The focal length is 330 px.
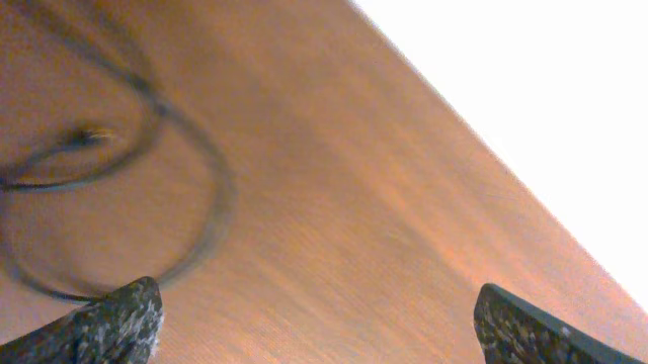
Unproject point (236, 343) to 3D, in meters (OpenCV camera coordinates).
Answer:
(-0.073, 0.131, 0.266)

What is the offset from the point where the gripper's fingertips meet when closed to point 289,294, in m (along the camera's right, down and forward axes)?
(-0.031, 0.063, 0.190)

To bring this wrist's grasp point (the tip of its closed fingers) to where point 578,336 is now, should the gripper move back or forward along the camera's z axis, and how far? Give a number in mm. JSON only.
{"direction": "back", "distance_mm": 29}

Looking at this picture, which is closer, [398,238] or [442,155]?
[398,238]

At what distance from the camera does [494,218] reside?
362mm

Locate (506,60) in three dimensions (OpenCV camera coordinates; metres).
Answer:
(0.172, -0.117, 0.309)

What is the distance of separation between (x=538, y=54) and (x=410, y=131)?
130 mm

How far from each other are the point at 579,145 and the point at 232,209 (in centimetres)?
34.0

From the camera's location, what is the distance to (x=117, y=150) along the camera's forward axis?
0.266 meters

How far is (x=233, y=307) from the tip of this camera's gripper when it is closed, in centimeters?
20.3

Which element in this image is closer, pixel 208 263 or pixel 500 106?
pixel 208 263

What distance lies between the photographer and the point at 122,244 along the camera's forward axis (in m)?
0.255

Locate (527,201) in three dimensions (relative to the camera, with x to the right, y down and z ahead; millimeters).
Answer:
(235, 22, 380)

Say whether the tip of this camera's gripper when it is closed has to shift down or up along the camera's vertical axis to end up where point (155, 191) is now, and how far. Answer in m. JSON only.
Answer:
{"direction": "up", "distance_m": 0.027}

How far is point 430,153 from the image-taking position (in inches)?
13.87

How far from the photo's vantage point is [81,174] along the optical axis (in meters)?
0.255

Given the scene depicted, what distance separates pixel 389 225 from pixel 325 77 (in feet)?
0.532

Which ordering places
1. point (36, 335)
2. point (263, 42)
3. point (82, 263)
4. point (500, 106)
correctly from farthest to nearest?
1. point (500, 106)
2. point (263, 42)
3. point (82, 263)
4. point (36, 335)

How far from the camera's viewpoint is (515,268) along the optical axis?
35.9 cm

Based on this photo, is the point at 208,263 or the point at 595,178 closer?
the point at 208,263

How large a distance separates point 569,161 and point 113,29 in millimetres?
459

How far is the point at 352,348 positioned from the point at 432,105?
262 millimetres

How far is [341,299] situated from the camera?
29.8cm

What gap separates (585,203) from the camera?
1.217 ft

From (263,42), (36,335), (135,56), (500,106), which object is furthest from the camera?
(500,106)

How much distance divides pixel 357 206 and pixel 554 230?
0.821 feet

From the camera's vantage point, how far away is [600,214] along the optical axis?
0.369m
